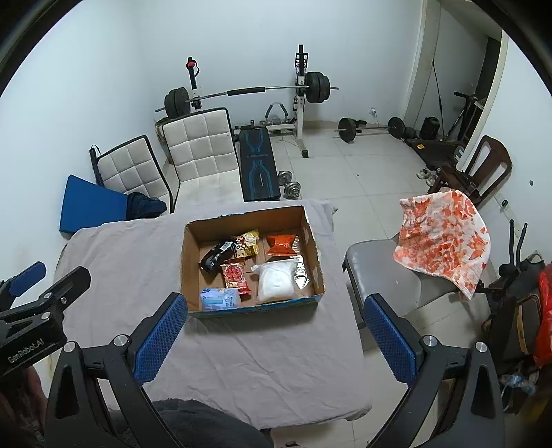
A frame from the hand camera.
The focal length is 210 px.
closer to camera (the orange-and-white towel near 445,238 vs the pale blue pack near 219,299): The pale blue pack.
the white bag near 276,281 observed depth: 20.6 inches.
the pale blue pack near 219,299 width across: 2.2 inches.
